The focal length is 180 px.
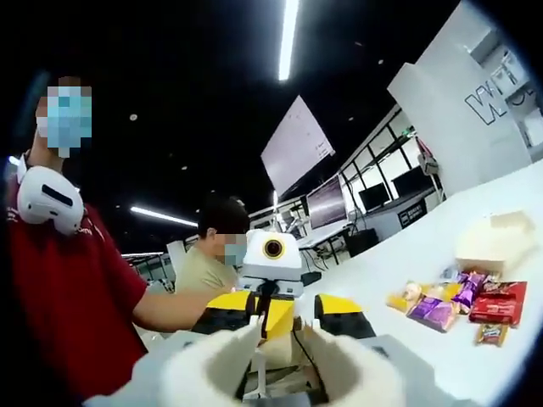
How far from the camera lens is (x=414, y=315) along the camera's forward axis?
0.570 ft

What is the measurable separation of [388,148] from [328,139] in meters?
3.73

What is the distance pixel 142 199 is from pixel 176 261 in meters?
2.37

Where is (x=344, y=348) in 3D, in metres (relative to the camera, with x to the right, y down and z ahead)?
(0.023, 0.051, 0.050)

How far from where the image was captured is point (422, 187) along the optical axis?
2437 millimetres

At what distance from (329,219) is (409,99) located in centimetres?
261.9

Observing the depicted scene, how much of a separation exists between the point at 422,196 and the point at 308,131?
2173mm

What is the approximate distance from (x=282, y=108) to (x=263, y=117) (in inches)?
13.41

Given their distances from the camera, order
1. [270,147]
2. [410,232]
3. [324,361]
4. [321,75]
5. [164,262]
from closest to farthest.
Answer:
[324,361] < [410,232] < [270,147] < [321,75] < [164,262]

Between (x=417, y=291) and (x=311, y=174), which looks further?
(x=311, y=174)

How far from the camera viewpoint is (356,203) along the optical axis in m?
5.13

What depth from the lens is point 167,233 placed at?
15.962 feet

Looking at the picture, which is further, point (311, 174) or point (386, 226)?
point (386, 226)

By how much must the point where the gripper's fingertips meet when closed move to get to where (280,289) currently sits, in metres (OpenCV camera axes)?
(-0.013, 0.033, 0.065)

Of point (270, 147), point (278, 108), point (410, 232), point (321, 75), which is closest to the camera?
point (410, 232)

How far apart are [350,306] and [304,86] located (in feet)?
9.07

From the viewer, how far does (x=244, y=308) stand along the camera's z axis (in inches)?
3.21

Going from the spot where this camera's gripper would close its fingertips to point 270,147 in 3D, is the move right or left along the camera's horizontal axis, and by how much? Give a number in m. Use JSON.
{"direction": "left", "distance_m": 0.090}

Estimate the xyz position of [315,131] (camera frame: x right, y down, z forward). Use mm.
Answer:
(146, -363, 728)

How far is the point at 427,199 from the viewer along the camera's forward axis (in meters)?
1.91

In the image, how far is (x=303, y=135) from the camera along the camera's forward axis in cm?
80.6

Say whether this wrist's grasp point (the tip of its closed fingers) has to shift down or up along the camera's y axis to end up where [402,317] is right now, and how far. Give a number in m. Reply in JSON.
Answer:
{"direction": "down", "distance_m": 0.105}

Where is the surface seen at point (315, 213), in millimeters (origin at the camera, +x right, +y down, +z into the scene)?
(193, 3, 1042)

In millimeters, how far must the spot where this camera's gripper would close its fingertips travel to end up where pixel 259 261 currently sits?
104

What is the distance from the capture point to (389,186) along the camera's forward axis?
12.446ft

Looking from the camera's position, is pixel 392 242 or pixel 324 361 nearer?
pixel 324 361

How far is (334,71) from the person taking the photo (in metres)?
1.88
